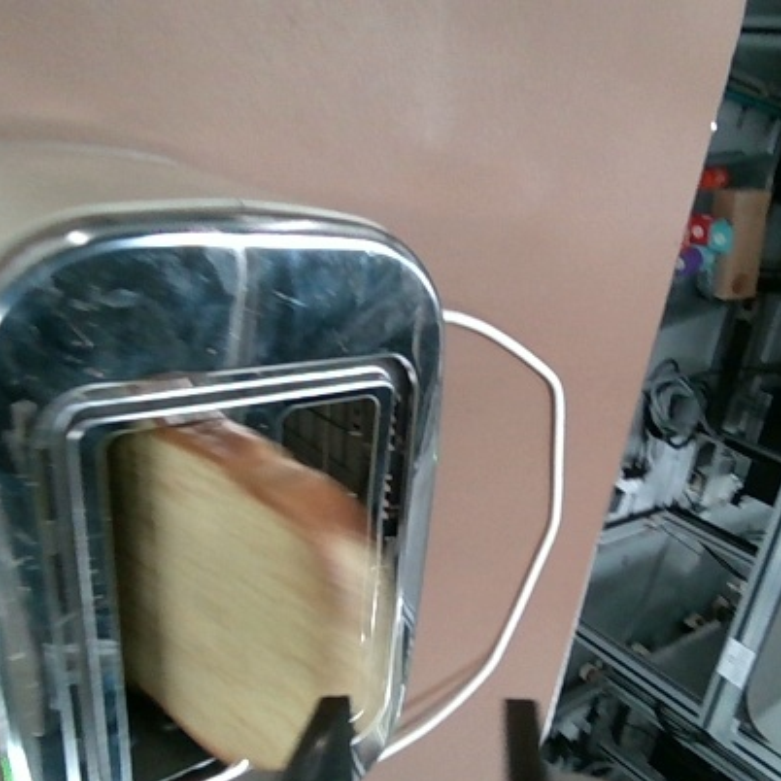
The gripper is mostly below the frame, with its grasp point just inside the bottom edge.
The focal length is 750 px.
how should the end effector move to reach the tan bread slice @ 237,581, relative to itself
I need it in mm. Left by 47 millimetres, up by 31 millimetres, forward by 18 millimetres
